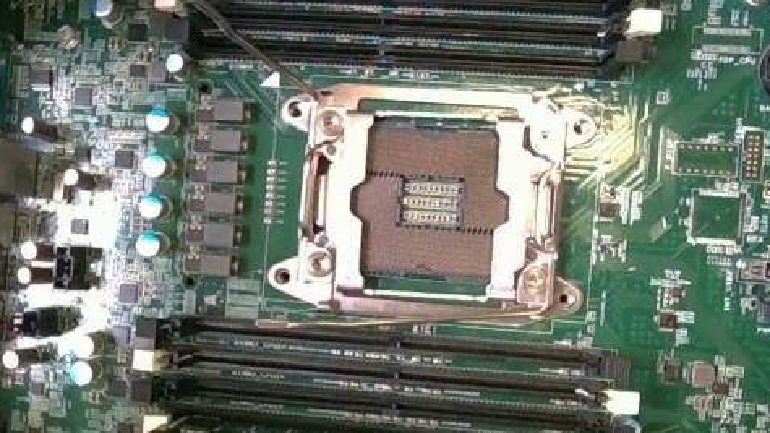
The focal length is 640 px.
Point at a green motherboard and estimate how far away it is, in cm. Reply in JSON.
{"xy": [710, 221], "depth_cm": 20.4}
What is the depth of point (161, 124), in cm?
21.2
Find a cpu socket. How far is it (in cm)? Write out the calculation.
Pixel: (430, 211)
Edge pixels: (302, 193), (558, 213)
Span in pixels = √((558 − 302)² + (213 − 193)²) = 257 px
Physical span ≈ 8.3 cm
Distance = focal length × physical span ÷ span in pixels = 640 × 8.3 ÷ 257 = 20.7 cm
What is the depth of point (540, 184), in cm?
20.5
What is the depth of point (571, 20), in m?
0.21
